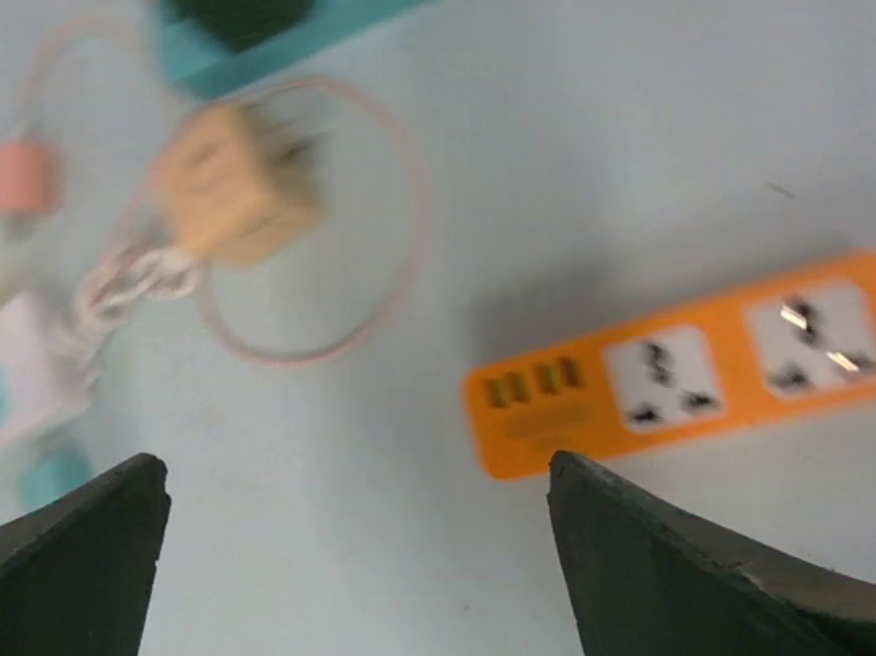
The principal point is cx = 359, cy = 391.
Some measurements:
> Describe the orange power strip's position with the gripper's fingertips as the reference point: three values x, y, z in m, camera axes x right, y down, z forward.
[0.154, -0.033, 0.086]
